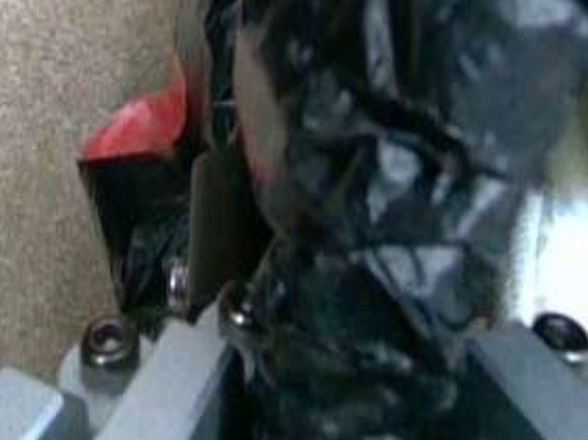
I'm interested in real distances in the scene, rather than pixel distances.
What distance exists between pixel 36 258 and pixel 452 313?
24.8 cm

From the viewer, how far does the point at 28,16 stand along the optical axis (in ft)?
0.988

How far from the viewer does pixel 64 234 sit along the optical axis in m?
0.290

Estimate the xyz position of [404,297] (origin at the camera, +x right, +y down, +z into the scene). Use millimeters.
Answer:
(11, 5, 68)

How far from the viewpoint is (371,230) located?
2.60 inches

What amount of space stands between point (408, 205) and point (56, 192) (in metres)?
0.254

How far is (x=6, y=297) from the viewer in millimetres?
277

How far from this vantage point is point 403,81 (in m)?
0.063

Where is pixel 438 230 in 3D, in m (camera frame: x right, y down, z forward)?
(0.013, 0.001, 0.066)

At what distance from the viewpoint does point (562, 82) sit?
6.3 cm

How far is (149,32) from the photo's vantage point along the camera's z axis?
0.319 meters

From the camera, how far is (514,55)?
6.0 cm

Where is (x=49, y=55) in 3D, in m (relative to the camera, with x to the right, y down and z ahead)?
(-0.113, -0.057, 0.301)

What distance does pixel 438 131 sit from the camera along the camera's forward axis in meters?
0.063
